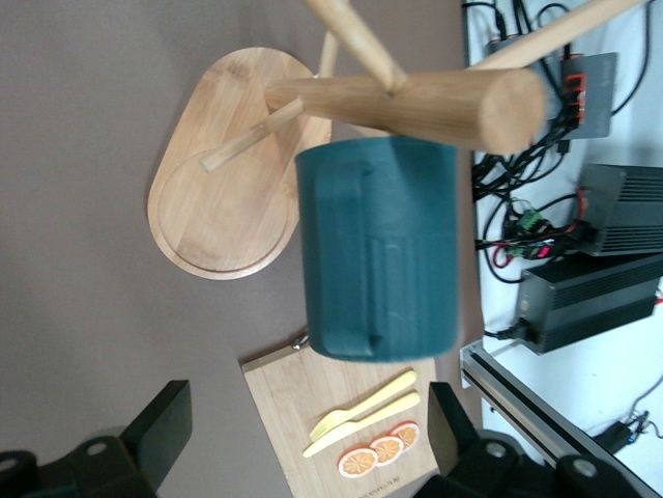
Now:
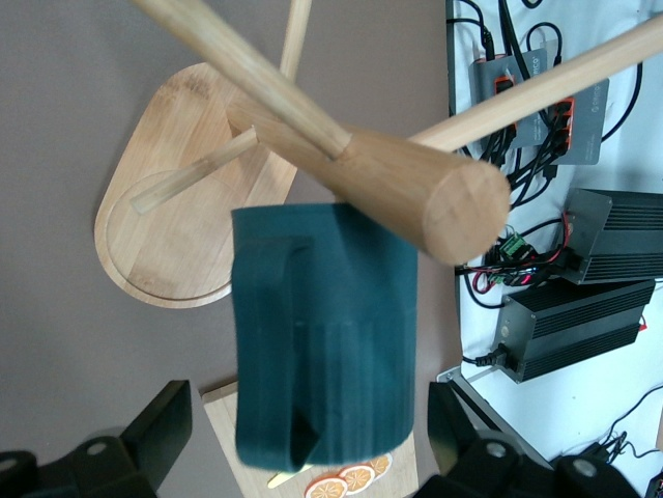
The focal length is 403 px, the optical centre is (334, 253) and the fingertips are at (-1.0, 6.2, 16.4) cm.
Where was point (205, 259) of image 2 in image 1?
[245, 233]
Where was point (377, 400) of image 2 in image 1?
[429, 307]
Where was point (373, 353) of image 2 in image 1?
[424, 265]
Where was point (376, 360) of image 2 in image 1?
[427, 272]
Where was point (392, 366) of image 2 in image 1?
[439, 279]
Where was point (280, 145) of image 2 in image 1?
[331, 104]
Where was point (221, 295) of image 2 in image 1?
[259, 267]
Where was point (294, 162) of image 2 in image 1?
[348, 113]
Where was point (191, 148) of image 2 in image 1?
[232, 128]
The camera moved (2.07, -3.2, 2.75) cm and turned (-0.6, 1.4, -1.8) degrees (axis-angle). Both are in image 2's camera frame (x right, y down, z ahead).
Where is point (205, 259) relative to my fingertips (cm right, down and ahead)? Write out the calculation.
Match in image 1: (245, 233)
Lens distortion: small
Without the rotation = (245, 233) rotated by (0.6, -1.4, 1.8) degrees = (235, 226)
Disparity in y = 226 − 259 = -33 px
Pixels from centre = 226 − 253 = -27 px
Depth = (focal length × move down − pixels from centre × move ahead) ÷ disparity = (403 × (-3.2) − (-27) × 2.75) ÷ (-33) = (-1289.6 − (-74.25)) ÷ (-33) = -1215.35 ÷ (-33) = 36.8 cm
Right of the camera = (x − centre x) × depth ÷ focal length = (205 − 334) × 36.8 ÷ 403 = -11.8 cm
Down from the camera = (y − centre y) × depth ÷ focal length = (259 − 253) × 36.8 ÷ 403 = 0.5 cm
Offset = (right, down, depth) − fingertips = (-11.8, 0.5, 36.8) − (-1.0, 6.2, 16.4) = (-10.8, -5.7, 20.4) cm
Would the fingertips close on that exact spot? no
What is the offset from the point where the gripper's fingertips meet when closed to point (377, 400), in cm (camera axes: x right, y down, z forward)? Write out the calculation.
Match in image 1: (429, 307)
Lens distortion: small
Without the rotation = (429, 307) rotated by (0.6, -1.4, 1.8) degrees = (417, 305)
Disparity in y = 305 − 400 = -95 px
Pixels from centre = 305 − 253 = 52 px
Depth = (focal length × move down − pixels from centre × move ahead) ÷ disparity = (403 × (-3.2) − 52 × 2.75) ÷ (-95) = (-1289.6 − 143) ÷ (-95) = -1432.6 ÷ (-95) = 15.1 cm
Right of the camera = (x − centre x) × depth ÷ focal length = (377 − 334) × 15.1 ÷ 403 = 1.6 cm
Down from the camera = (y − centre y) × depth ÷ focal length = (400 − 253) × 15.1 ÷ 403 = 5.5 cm
Offset = (right, down, depth) − fingertips = (1.6, 5.5, 15.1) − (-1.0, 6.2, 16.4) = (2.6, -0.7, -1.3) cm
Would the fingertips close on that exact spot? maybe
